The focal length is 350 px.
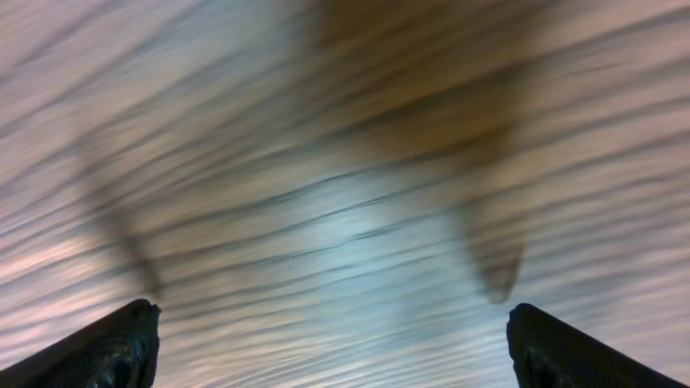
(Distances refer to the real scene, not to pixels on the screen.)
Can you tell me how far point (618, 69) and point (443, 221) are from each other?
47 mm

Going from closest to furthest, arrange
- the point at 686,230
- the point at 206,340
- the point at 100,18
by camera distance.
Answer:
the point at 100,18, the point at 686,230, the point at 206,340

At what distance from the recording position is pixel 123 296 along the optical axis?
0.334 feet

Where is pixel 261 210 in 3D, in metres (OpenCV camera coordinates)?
(-0.020, 0.004, 0.086)

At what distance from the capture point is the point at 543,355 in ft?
0.259

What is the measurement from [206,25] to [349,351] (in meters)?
0.103

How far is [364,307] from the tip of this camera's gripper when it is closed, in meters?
0.012

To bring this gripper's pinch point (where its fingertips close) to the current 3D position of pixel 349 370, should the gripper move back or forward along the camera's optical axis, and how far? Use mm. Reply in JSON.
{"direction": "forward", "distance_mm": 27}

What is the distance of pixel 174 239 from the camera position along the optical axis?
0.296 feet

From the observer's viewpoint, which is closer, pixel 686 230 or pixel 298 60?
pixel 298 60

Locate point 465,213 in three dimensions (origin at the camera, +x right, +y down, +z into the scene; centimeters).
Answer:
(3.0, 0.5, 8.6)

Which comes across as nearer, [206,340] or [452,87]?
[452,87]

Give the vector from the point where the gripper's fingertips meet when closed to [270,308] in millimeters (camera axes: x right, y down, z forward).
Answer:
(-21, 0, 10)

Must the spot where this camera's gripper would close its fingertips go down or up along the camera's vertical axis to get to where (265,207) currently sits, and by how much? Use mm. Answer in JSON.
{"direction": "up", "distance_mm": 31}

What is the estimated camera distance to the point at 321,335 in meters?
0.112

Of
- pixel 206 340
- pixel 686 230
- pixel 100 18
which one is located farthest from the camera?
pixel 206 340

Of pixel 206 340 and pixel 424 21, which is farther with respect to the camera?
pixel 206 340

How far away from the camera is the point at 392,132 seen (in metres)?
0.075

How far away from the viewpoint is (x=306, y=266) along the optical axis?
0.314 feet

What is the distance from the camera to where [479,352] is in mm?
117

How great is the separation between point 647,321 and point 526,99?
0.297 feet

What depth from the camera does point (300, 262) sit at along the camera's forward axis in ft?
0.310

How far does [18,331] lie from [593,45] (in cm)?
17.3

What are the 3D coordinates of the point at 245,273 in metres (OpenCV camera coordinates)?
(-0.027, 0.022, 0.097)

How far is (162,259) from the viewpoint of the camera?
0.308 ft

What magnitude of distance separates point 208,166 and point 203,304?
0.157 ft

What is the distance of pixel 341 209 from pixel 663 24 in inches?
2.84
